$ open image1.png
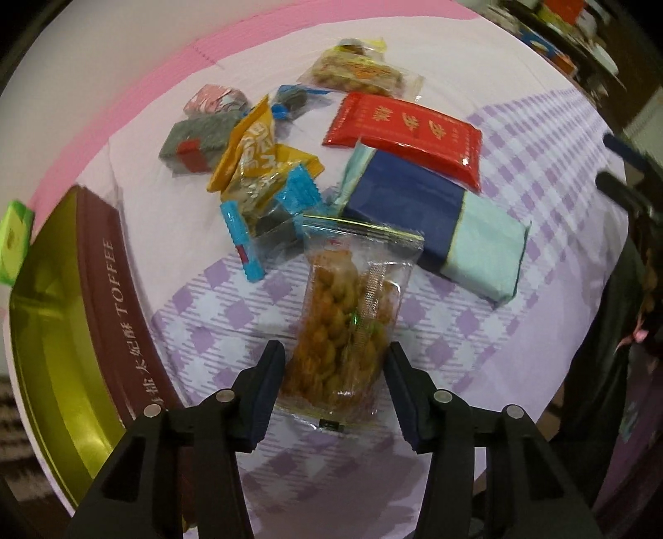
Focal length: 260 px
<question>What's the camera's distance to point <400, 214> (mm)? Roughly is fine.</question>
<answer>117</answer>
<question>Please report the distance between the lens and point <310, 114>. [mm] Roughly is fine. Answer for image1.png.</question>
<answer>153</answer>
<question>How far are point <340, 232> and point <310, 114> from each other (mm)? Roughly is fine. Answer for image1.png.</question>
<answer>108</answer>
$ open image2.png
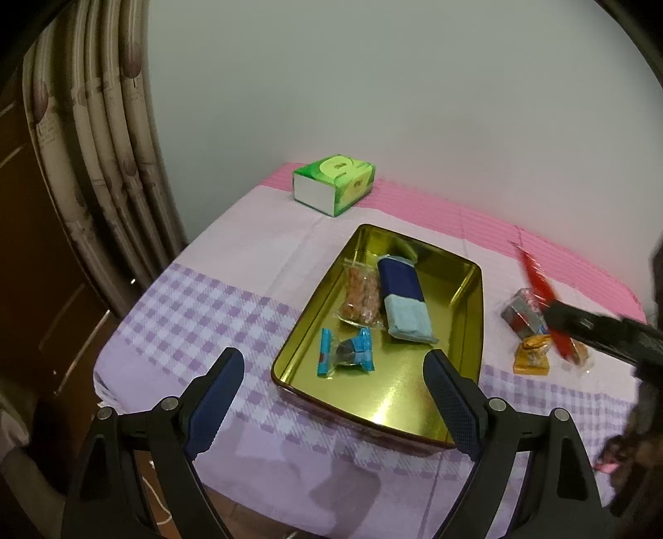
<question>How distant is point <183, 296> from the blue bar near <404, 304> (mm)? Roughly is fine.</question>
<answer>271</answer>
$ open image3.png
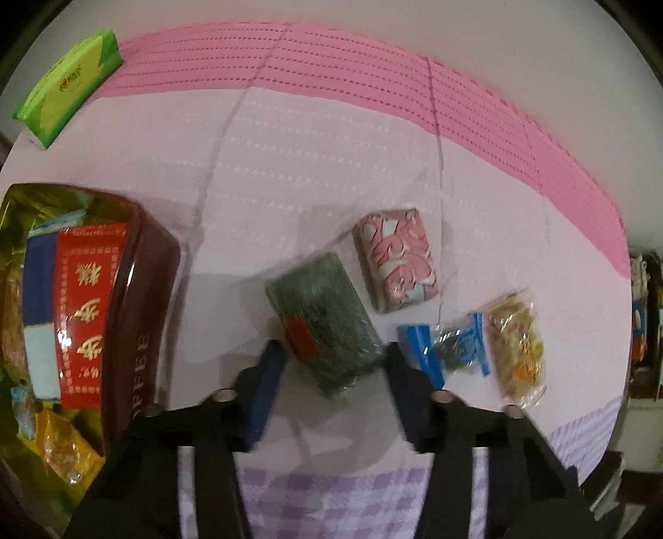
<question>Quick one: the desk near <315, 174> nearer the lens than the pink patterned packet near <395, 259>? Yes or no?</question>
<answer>no</answer>
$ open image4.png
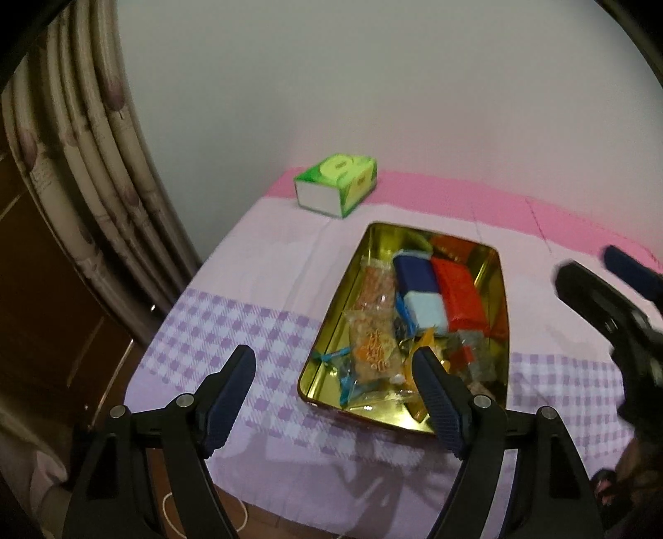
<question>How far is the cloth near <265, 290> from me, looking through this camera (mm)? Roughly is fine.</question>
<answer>321</answer>
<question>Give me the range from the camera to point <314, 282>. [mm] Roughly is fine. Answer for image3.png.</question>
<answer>108</answer>
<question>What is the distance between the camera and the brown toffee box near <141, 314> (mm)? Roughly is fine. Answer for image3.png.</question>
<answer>88</answer>
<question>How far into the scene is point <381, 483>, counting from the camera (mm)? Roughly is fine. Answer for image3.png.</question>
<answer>119</answer>
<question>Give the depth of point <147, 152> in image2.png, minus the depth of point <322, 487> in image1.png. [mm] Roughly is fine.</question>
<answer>510</answer>
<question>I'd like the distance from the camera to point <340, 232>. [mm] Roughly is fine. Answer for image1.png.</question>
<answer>108</answer>
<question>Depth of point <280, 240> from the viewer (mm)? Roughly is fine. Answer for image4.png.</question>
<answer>387</answer>
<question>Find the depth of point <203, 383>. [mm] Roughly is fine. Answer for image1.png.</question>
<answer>112</answer>
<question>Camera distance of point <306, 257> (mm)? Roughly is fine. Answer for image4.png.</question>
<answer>357</answer>
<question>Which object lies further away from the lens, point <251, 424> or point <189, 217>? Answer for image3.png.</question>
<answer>point <189, 217></answer>
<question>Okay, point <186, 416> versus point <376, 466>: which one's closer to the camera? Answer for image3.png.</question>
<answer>point <186, 416></answer>
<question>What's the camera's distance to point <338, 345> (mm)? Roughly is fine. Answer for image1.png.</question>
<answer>98</answer>
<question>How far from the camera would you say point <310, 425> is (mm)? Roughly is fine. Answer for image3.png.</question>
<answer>119</answer>
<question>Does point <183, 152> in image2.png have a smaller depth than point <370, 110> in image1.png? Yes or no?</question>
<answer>no</answer>
